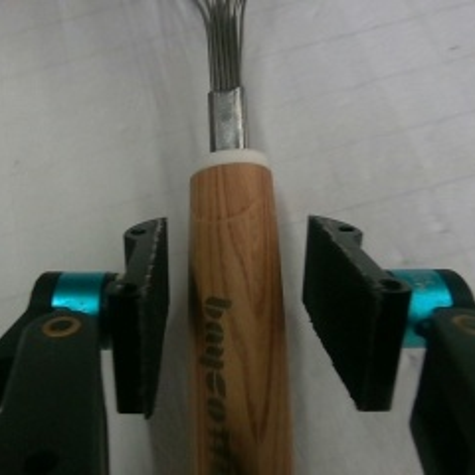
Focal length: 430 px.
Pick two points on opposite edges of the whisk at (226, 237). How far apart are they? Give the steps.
True size ≈ 2.0 cm
Endpoints: (190, 239), (275, 236)
Size in pixels = sqrt((275 - 190)^2 + (239 - 236)^2) = 85 px
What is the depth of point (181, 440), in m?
0.10
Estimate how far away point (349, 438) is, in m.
0.10
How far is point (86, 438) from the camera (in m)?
0.05
